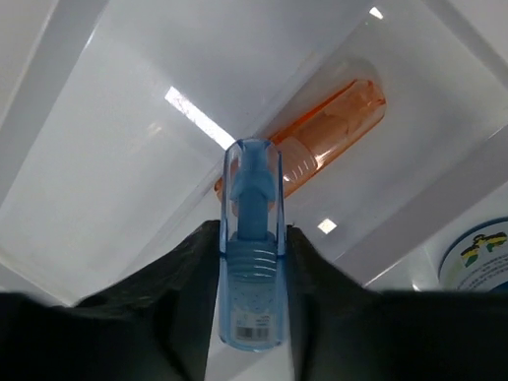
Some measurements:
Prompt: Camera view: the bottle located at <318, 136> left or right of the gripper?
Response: right

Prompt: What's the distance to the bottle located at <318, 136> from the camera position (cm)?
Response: 16.3

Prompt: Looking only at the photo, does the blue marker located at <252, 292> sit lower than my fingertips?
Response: yes

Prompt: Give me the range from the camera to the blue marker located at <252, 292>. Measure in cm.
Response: 13.8

